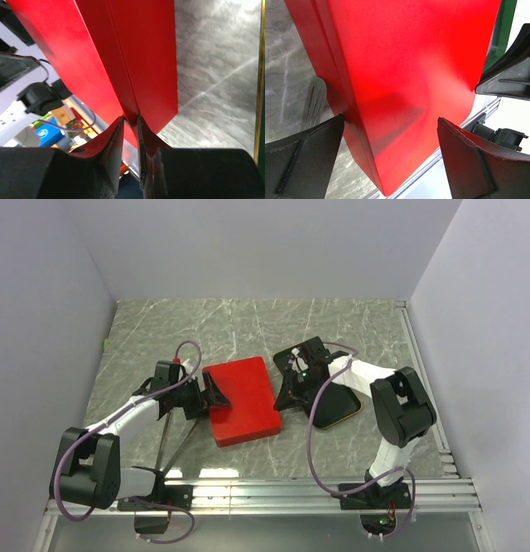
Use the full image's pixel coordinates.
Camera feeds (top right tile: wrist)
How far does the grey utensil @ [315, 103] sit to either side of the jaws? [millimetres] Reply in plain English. To line the gripper up with the grey utensil @ [315, 103], it needs to move 70 mm to the left.
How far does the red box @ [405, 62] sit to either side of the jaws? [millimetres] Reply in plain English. To line the gripper up with the red box @ [405, 62], it needs to move 12 mm to the right.
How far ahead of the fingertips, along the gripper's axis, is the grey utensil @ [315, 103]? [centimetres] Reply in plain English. The approach depth from the fingertips to the grey utensil @ [315, 103] is about 1.0 cm.
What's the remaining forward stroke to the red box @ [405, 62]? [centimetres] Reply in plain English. The forward distance from the fingertips along the tool axis to the red box @ [405, 62] is 1.1 cm.
